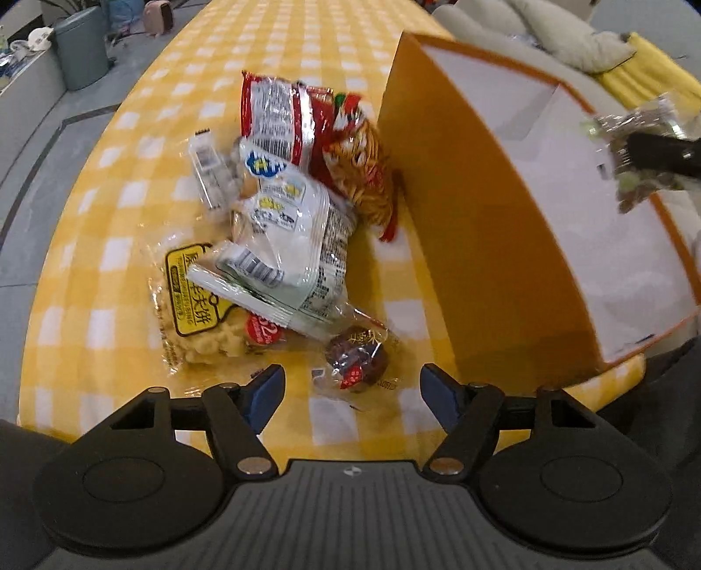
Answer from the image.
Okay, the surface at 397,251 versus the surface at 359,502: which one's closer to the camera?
The surface at 359,502.
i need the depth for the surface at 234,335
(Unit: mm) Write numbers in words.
One hundred seventy-two millimetres.
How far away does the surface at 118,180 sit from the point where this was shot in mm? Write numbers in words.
Two hundred thirty-one millimetres.
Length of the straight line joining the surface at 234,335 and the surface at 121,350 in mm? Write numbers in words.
Eighty-eight millimetres.
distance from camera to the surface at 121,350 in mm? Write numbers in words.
One hundred seventy-four millimetres.
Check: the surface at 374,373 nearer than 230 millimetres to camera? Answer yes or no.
Yes.
